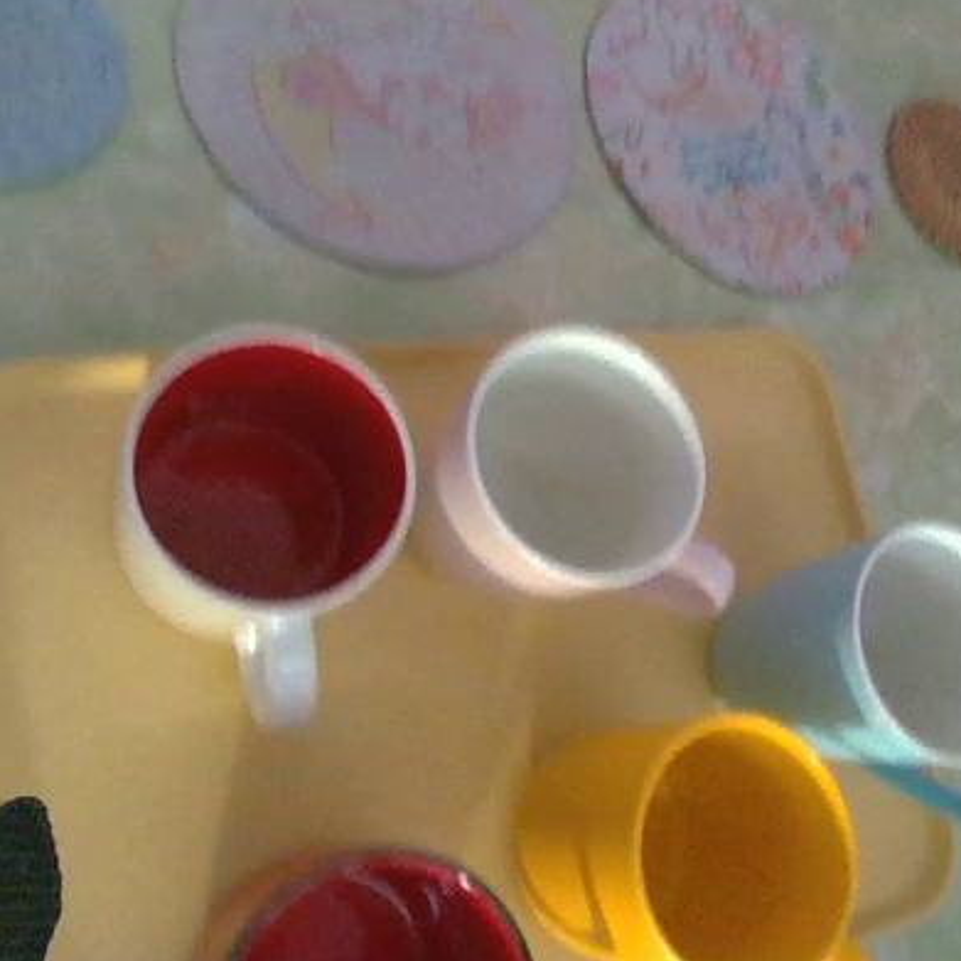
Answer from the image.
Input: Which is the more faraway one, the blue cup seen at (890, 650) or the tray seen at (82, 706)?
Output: the blue cup
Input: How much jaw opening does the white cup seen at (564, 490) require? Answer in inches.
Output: 3.4 inches
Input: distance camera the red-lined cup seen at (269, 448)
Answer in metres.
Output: 0.353 metres
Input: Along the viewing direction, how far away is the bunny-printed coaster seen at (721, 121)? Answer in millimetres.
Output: 500 millimetres
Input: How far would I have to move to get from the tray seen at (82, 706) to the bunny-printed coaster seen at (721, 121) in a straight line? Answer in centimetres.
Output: 40.8 centimetres
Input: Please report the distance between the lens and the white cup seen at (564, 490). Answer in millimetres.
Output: 375 millimetres
